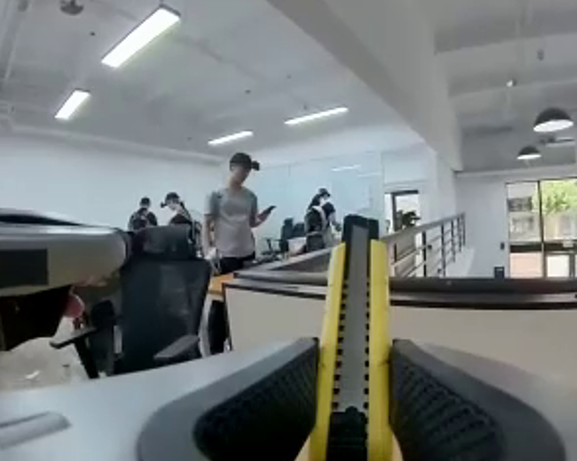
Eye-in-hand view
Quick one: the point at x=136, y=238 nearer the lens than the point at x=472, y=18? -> Yes.
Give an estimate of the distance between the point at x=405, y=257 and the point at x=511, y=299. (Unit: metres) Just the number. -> 2.13
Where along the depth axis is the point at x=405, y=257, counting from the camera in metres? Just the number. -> 2.50
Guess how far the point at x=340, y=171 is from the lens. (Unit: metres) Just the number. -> 5.83
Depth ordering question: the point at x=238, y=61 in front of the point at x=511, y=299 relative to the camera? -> No.
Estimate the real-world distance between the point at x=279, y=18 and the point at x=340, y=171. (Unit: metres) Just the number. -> 3.19
